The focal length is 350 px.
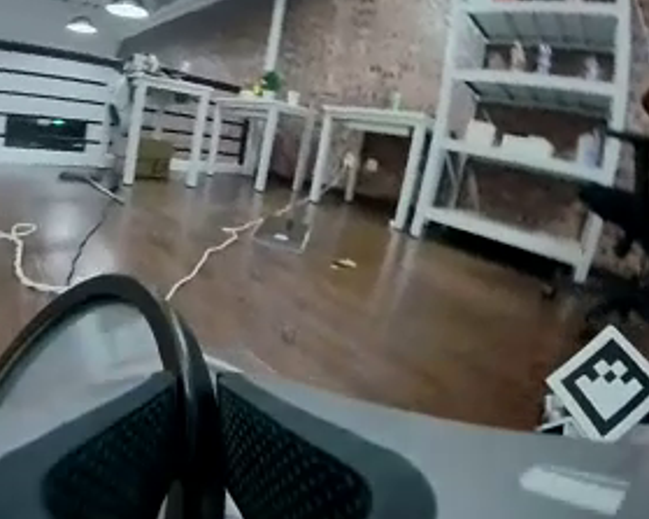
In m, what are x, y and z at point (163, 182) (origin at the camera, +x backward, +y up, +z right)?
(-2.320, 0.554, -1.149)

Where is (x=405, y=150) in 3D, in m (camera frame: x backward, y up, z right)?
(-2.876, 0.862, 0.687)

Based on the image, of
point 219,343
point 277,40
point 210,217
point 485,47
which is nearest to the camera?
point 219,343

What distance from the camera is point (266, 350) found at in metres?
0.745

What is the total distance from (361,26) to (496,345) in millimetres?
2971

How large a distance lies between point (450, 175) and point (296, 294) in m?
2.007

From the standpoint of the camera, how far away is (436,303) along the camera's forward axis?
4.117ft

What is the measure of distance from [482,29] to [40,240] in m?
2.832

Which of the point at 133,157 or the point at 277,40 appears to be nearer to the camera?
the point at 133,157

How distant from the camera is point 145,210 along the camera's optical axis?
1520 mm

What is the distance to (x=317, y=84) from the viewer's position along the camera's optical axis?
328.5 cm

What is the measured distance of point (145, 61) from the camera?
1.806 m

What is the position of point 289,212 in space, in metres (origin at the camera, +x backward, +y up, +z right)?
(-2.141, 0.281, -0.204)

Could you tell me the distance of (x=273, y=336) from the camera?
0.808m

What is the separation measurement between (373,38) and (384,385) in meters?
3.060

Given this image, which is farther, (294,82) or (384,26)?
(294,82)

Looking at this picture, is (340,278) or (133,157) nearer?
(340,278)

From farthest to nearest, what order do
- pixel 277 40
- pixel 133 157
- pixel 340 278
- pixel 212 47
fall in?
pixel 212 47 > pixel 277 40 > pixel 133 157 > pixel 340 278

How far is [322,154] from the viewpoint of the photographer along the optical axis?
105.10 inches

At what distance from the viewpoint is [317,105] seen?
3310mm

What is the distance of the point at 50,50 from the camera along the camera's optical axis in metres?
1.846

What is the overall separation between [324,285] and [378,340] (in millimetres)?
318

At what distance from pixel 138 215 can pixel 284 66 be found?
284.7 cm
